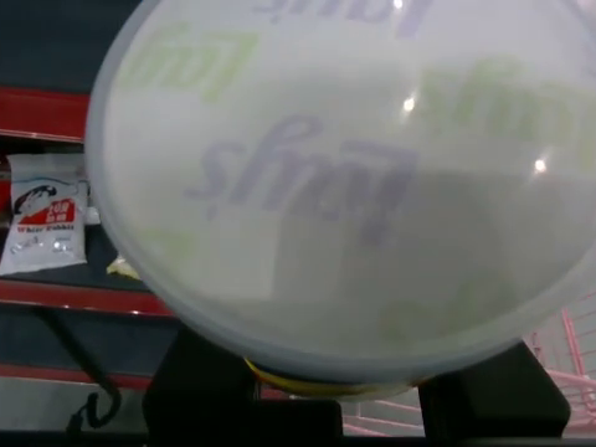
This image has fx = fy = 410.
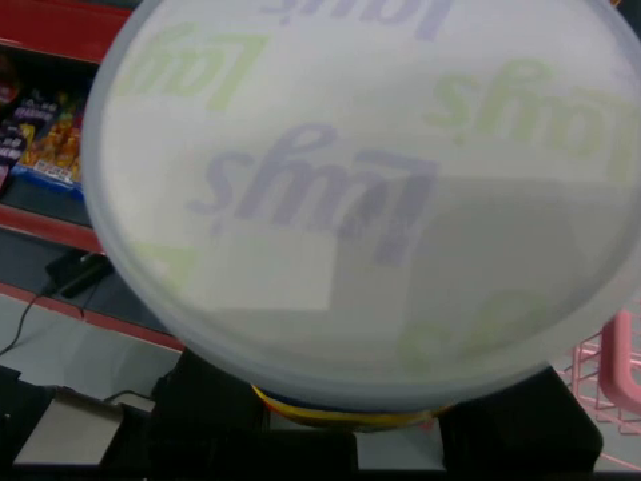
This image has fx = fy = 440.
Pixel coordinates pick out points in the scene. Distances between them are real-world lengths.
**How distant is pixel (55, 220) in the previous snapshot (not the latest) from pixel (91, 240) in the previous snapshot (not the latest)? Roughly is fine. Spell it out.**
seven centimetres

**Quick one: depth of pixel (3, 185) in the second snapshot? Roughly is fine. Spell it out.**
seventy-four centimetres

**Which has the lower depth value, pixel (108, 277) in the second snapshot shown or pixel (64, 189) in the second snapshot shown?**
pixel (64, 189) in the second snapshot shown

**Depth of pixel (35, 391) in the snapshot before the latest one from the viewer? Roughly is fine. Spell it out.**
one hundred three centimetres

